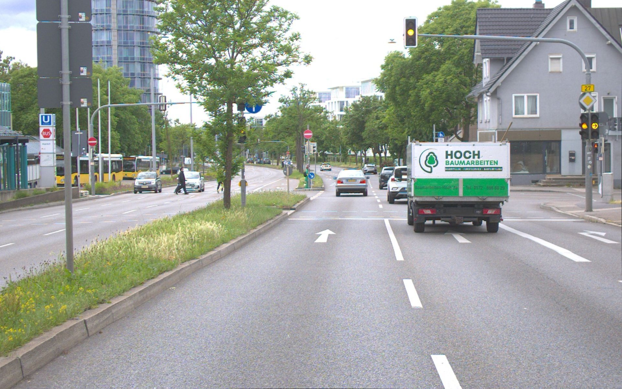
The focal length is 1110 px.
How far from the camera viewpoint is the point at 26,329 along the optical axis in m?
8.84

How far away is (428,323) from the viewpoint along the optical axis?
11.0 m

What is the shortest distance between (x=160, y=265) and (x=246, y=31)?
16511 mm

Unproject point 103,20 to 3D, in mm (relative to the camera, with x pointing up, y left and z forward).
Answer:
(1889, 2298, 12426)

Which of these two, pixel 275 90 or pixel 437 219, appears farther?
pixel 275 90

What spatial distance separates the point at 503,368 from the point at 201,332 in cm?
307

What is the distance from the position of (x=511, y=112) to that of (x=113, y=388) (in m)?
65.4

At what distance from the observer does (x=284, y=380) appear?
806 centimetres

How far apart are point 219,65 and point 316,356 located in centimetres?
2154

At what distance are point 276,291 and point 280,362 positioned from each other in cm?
507

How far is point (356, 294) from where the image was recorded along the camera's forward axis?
13.4m

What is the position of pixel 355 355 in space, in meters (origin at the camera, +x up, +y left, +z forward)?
(-1.33, -0.38, 9.06)

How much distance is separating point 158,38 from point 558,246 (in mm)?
14169

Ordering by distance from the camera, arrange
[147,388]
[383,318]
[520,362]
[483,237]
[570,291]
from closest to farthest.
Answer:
[147,388] < [520,362] < [383,318] < [570,291] < [483,237]

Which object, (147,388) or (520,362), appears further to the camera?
(520,362)

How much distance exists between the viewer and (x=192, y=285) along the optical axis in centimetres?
1437

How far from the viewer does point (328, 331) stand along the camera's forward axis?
10.6m

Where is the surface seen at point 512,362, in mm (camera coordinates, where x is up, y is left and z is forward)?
(-1366, -1636, 8904)

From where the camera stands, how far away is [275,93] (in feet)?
103

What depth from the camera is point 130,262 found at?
14575 mm

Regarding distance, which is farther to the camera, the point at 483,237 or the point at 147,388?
the point at 483,237

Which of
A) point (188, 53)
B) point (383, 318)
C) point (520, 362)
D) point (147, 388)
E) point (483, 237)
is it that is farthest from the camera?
point (188, 53)

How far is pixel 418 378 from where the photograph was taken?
8343 millimetres
